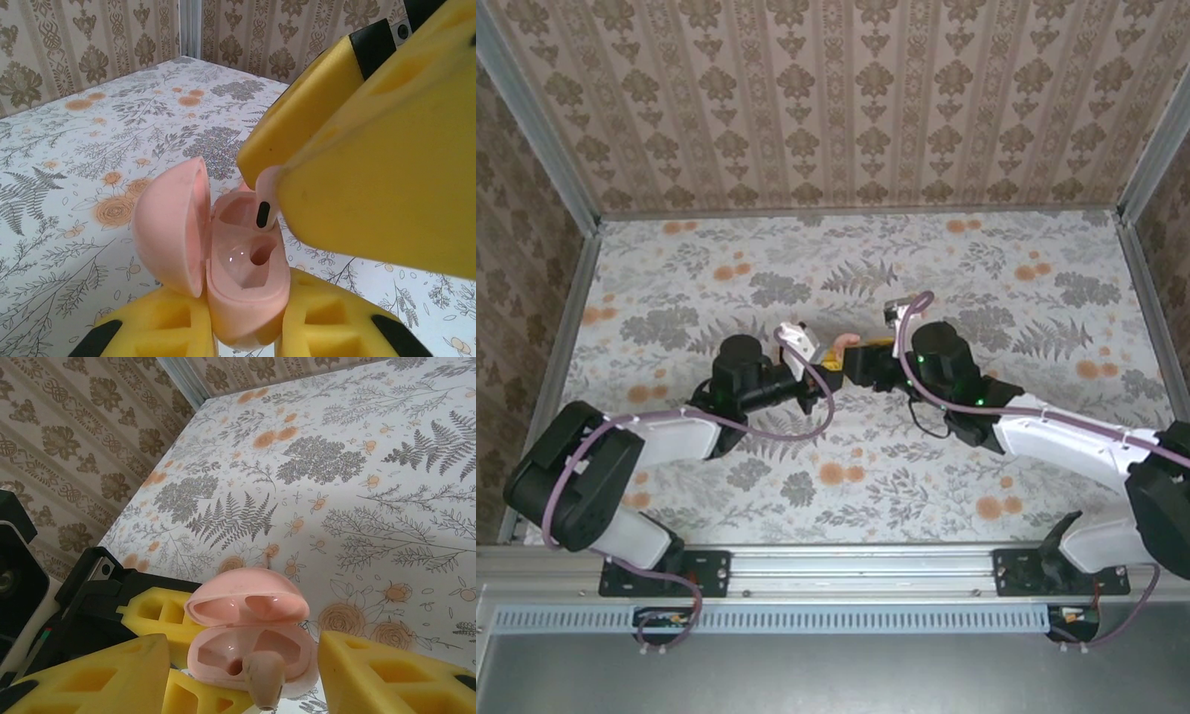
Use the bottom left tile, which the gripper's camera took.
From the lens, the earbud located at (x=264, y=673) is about three inches away.
